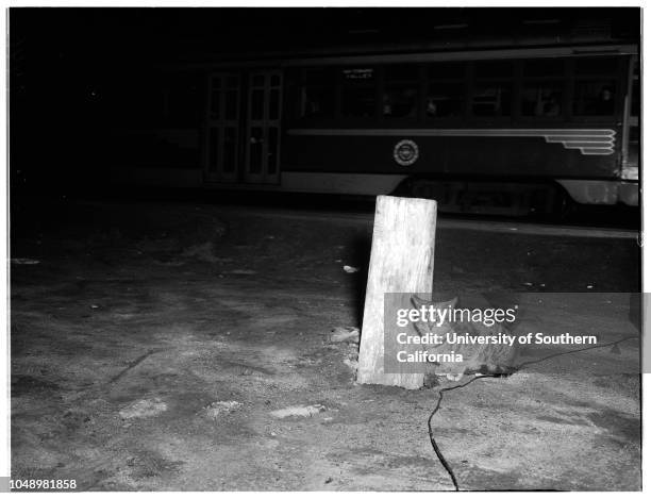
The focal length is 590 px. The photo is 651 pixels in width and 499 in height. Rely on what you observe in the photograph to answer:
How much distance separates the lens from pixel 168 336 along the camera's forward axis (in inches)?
147

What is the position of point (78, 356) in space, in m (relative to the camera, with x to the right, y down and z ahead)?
(-1.38, 0.60, 3.30)

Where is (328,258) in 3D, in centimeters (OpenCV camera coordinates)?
(3, 10, 692)

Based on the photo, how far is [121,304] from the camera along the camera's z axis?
15.1 ft

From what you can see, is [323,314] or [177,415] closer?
[177,415]

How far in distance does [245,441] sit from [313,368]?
2.99ft

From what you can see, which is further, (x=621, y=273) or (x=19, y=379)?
(x=621, y=273)

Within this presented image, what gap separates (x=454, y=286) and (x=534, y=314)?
4.25 ft

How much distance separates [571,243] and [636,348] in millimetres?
3251

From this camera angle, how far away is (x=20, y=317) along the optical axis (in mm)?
4062

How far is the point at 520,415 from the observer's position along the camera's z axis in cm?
265

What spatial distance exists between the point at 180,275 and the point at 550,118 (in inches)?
255

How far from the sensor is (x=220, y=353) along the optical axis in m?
3.45

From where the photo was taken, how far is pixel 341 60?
10.5 m

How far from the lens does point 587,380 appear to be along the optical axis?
315cm

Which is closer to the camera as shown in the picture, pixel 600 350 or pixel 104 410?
pixel 104 410

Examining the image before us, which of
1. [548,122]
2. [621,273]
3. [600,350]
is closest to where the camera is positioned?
[600,350]

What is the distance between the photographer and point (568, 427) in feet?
8.30

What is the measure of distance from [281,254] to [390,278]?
14.4 feet

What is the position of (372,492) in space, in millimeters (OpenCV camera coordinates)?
(156, 800, 1947)

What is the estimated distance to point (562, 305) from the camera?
5090 millimetres

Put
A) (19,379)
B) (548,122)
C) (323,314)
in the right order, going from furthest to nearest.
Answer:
(548,122), (323,314), (19,379)

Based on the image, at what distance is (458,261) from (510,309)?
2206 millimetres
